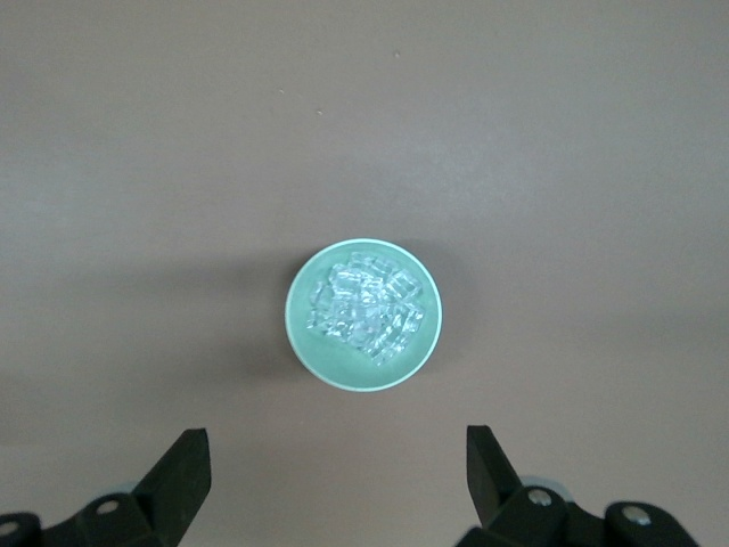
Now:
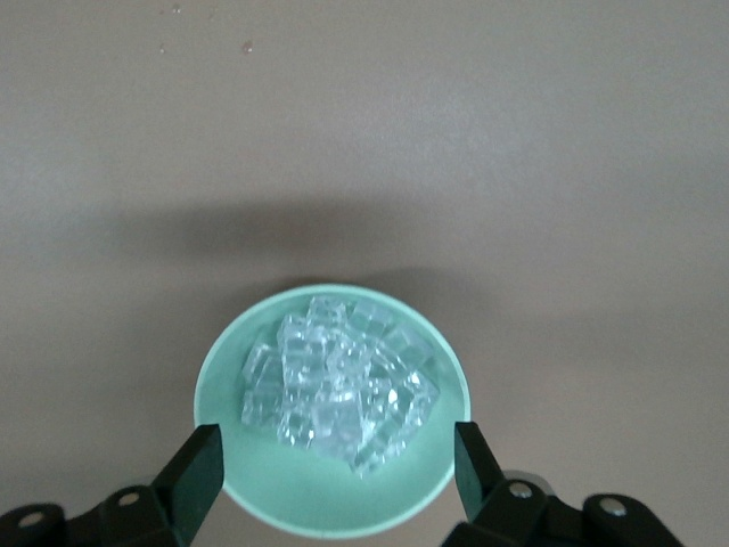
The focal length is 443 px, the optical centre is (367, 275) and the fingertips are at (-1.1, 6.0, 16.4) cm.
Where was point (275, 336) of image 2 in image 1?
[329, 275]
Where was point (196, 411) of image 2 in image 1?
[286, 318]
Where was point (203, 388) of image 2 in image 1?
[289, 305]
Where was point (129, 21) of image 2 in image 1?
[254, 96]
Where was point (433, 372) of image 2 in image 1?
[421, 298]
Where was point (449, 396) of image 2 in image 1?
[430, 313]
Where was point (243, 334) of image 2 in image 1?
[310, 273]
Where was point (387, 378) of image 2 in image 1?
[394, 303]
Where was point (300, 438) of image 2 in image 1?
[341, 337]
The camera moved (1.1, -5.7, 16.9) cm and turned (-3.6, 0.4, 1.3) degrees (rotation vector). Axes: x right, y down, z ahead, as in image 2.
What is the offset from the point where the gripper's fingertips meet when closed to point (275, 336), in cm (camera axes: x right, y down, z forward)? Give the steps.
In image 1: (329, 275)
Lens distortion: small
Without the rotation = (329, 275) rotated by (3.6, -0.4, -1.3) degrees = (325, 248)
Parallax in y = 248 − 336 = -88 px
Pixels from centre = 248 − 275 = -27 px
Depth = (focal length × move down − pixels from centre × move ahead) / parallax = (443 × (-5.7) − (-27) × 16.9) / (-88) = (-2525.1 − (-456.3)) / (-88) = -2068.8 / (-88) = 23.5 cm
Right of the camera = (x − centre x) × depth / focal length = (275 − 367) × 23.5 / 443 = -4.9 cm
Down from the camera = (y − centre y) × depth / focal length = (336 − 275) × 23.5 / 443 = 3.2 cm
From the fingertips = (right, down, depth) − fingertips = (-4.9, 3.2, 23.5) − (-1.1, 6.0, 16.4) = (-3.8, -2.8, 7.1) cm
Between the fingers? no
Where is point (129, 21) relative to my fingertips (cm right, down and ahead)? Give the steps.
In image 1: (254, 96)
Lens distortion: small
Without the rotation = (254, 96) rotated by (3.6, -0.4, -1.3) degrees = (243, 65)
Parallax in x = 243 − 129 = 114 px
Pixels from centre = 243 − 367 = -124 px
Depth = (focal length × move right − pixels from centre × move ahead) / parallax = (443 × 1.1 − (-124) × 16.9) / 114 = (487.3 − (-2095.6)) / 114 = 2582.9 / 114 = 22.7 cm
Right of the camera ≈ -12.4 cm
Down from the camera ≈ -13.2 cm
From the fingertips = (right, down, depth) − fingertips = (-12.4, -13.2, 22.7) − (-1.1, 6.0, 16.4) = (-11.3, -19.2, 6.3) cm
Between the fingers? no
